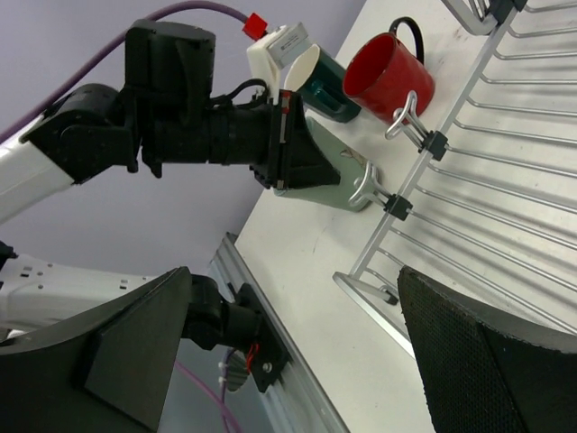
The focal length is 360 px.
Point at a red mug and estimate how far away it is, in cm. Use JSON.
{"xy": [388, 78], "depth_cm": 40.7}
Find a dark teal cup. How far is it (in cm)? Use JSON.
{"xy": [324, 87], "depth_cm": 51.0}
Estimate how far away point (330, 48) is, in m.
0.74
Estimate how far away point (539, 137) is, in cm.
31.4
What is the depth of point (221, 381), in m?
0.57
